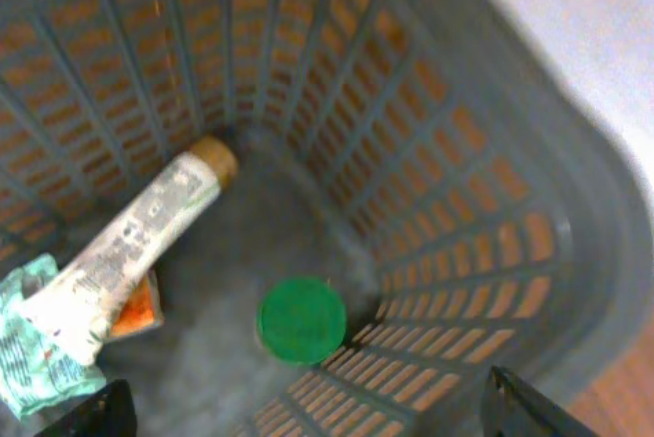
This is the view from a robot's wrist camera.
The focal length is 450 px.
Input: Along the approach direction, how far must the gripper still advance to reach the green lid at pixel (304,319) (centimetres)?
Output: Approximately 21 cm
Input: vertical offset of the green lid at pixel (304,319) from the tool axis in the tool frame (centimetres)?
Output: Down by 12 cm
